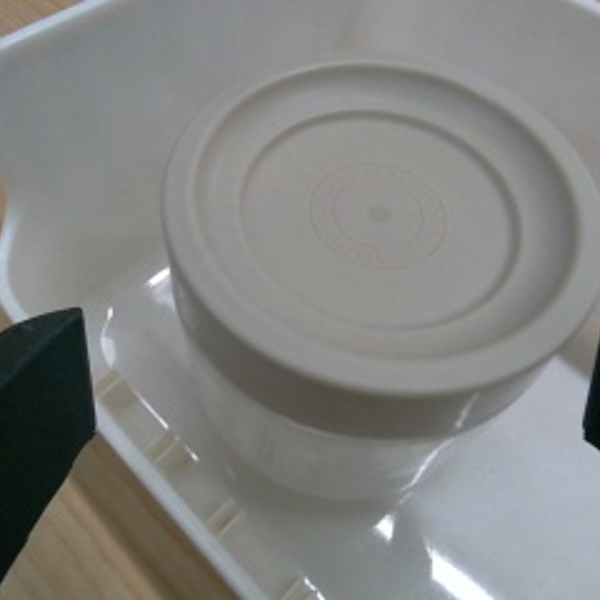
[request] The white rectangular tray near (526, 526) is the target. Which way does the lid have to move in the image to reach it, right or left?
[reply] Right
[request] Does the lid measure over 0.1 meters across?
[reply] No
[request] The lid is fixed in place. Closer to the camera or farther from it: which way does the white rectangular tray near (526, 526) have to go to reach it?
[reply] Closer
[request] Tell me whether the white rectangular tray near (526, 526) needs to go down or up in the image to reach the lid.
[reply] Up
